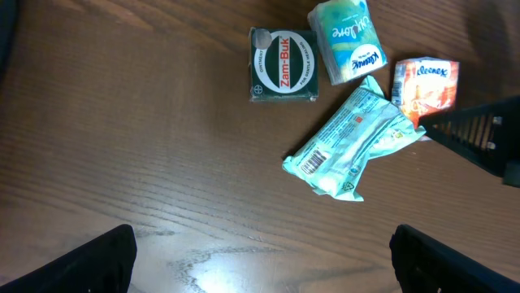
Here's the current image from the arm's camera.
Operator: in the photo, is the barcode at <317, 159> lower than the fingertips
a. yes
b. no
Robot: b
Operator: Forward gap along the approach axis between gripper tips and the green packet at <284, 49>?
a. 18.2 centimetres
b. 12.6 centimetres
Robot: a
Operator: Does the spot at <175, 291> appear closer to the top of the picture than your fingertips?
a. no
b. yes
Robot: a
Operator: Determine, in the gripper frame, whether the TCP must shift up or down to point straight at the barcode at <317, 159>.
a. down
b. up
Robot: a
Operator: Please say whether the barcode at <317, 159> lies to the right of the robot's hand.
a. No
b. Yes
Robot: b
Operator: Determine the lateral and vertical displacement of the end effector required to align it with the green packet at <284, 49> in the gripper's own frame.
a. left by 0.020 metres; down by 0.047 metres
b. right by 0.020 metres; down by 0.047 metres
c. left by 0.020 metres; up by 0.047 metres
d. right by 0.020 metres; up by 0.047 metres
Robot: d
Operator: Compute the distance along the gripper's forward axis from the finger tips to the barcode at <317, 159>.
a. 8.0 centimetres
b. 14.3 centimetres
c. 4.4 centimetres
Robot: b
